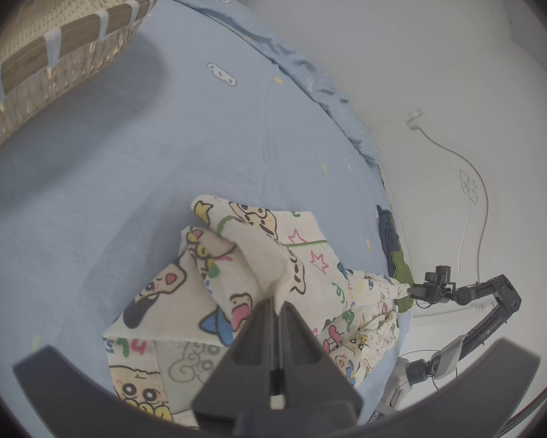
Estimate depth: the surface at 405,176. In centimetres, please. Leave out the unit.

92.3

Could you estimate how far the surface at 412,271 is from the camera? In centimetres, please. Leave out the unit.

78.8

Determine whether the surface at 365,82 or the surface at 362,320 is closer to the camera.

surface at 362,320

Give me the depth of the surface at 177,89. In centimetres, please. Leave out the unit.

12.8

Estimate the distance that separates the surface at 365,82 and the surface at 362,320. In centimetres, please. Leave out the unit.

189.8

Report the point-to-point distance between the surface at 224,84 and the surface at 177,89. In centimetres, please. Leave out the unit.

8.3

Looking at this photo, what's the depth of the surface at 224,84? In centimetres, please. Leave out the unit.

18.4

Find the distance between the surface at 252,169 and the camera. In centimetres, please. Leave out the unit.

16.6

